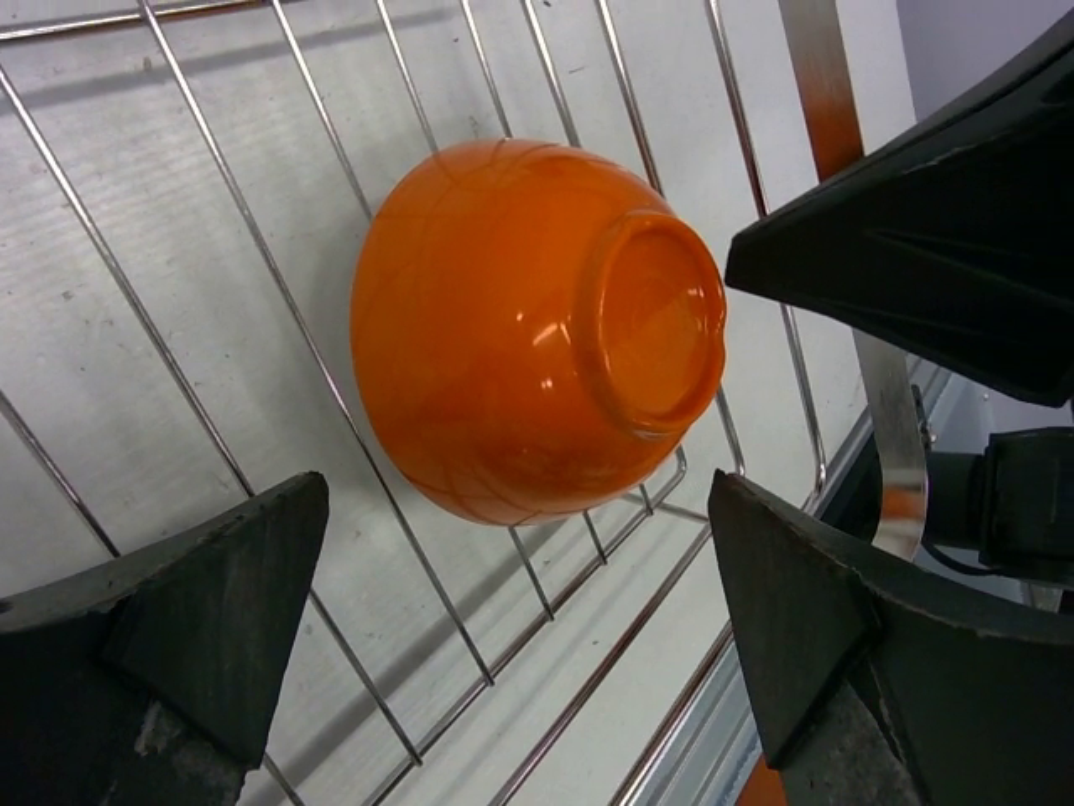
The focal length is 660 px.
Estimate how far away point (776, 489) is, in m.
0.374
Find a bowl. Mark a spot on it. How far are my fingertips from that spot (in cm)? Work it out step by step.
Where the fingertips would meet: pixel (511, 516), depth ≈ 14.8 cm
Bowl: pixel (537, 328), depth ≈ 14.6 cm
Forward = object depth - fingertip depth = 14.6 - 14.8 = -0.2 cm
Right of the fingertips ≈ 0.6 cm
Down from the fingertips ≈ -4.2 cm
Straight-line distance = √(forward² + right² + down²) = √((-0.2)² + 0.6² + (-4.2)²) = 4.2 cm
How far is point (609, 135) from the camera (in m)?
0.272
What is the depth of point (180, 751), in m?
0.089
